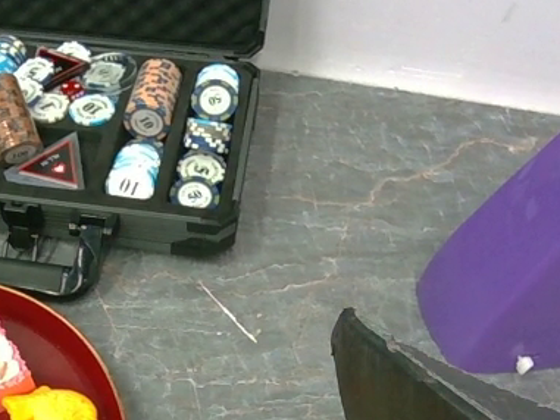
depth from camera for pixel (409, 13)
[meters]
0.661 m
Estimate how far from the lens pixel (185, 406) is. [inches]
16.7 in
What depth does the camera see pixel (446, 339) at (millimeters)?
476 mm
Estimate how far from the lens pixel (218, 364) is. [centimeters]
44.9 cm
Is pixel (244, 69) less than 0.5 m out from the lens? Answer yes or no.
No
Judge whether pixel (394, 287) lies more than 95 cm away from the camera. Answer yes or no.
No
